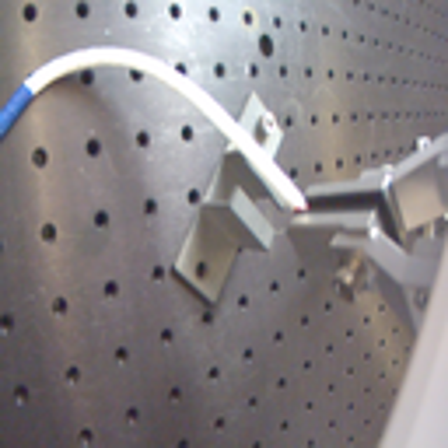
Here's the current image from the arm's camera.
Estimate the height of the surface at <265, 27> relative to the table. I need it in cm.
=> roughly 0.0 cm
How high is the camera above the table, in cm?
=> roughly 15.8 cm
